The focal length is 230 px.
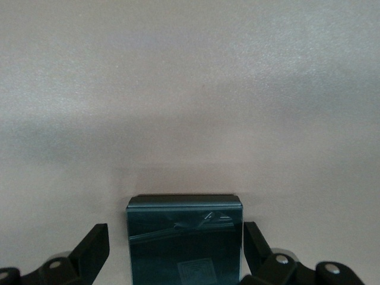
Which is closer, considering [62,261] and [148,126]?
[62,261]

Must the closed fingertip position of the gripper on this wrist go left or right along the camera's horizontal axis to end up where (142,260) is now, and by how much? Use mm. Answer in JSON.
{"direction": "left", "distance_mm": 19}

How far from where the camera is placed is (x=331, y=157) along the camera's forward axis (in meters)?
0.146

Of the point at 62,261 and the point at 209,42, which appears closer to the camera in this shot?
the point at 62,261

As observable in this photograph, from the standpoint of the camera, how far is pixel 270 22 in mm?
132

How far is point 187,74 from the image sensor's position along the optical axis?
137 millimetres

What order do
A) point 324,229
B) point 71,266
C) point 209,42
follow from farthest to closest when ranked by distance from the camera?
point 324,229
point 209,42
point 71,266

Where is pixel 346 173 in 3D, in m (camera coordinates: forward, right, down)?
(0.148, 0.101, 0.019)

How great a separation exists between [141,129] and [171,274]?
0.299ft

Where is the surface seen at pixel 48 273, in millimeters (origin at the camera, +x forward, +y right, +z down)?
(97, -61, 56)

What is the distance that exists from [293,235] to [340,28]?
13.4 cm

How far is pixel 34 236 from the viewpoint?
15.5cm

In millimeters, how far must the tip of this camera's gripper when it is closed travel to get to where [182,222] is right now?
32

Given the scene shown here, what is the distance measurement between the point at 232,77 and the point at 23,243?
177mm

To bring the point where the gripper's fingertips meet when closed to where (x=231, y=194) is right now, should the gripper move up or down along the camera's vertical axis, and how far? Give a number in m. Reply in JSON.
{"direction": "up", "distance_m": 0.027}

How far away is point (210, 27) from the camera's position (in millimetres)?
132

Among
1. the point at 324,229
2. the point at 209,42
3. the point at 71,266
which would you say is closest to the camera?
the point at 71,266

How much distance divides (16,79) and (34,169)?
0.056m

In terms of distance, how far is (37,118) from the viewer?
14.1 cm

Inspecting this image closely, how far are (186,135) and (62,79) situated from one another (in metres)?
0.082

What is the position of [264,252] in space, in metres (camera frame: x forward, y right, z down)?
(0.114, 0.036, 0.054)

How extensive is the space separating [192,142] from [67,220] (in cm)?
9.9

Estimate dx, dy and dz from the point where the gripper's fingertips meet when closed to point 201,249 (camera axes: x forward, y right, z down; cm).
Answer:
(-2.6, 1.7, 0.4)

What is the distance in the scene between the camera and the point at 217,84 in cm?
13.8

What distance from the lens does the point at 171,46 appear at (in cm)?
13.4

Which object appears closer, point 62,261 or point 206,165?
point 62,261

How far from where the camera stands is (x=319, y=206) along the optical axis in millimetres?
152
